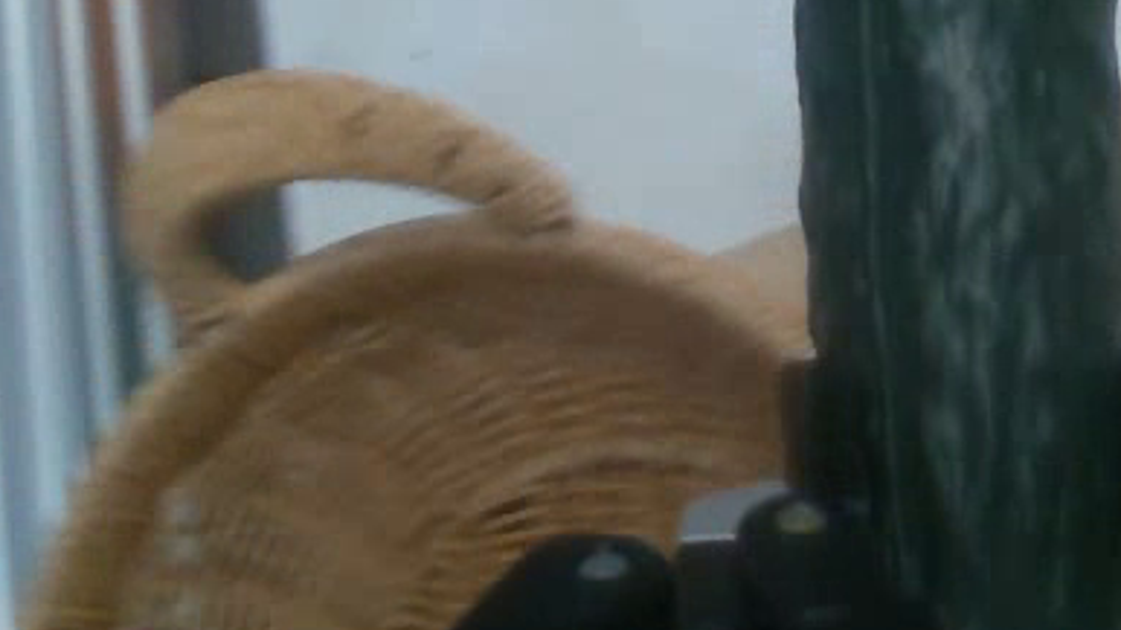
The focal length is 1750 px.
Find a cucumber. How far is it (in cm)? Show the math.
Pixel: (965, 135)
Endpoints: (799, 103), (1118, 91)
Size in pixels = sqrt((1118 - 799)^2 + (103 - 91)^2) = 319 px
Physical size: about 3.1 cm
Depth = focal length * physical size / size in pixels = 1750 * 3.1 / 319 = 17.0 cm
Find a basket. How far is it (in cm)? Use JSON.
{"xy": [442, 393], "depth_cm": 42.0}
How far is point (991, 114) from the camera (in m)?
0.164
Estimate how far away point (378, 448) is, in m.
0.424
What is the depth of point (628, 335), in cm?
39.5
